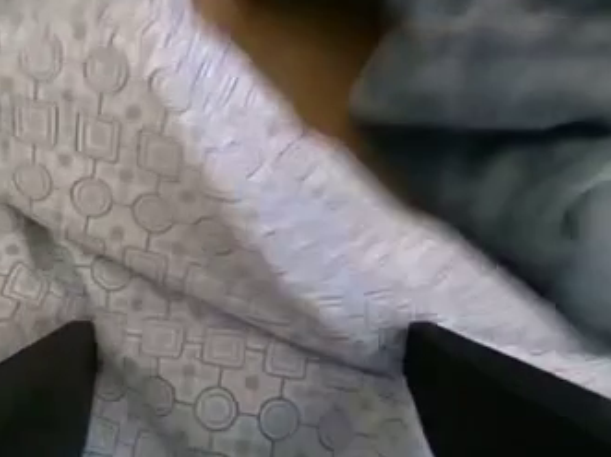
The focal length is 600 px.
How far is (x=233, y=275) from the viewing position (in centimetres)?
11.0

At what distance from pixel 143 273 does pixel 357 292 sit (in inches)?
1.58

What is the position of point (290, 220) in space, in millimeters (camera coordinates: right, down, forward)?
(-3, -2, 114)

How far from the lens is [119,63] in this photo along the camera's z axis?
0.352ft

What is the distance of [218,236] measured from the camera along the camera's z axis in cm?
10.8

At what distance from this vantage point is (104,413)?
0.347 feet

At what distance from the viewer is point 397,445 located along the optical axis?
11.1 centimetres

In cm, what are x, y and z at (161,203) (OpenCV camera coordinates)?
(-2.7, -0.5, 10.8)

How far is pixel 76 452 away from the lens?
89 millimetres

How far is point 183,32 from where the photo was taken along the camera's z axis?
0.377ft

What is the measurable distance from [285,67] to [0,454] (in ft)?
0.65

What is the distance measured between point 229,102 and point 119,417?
6.4 cm

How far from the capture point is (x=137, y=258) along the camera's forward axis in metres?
0.11
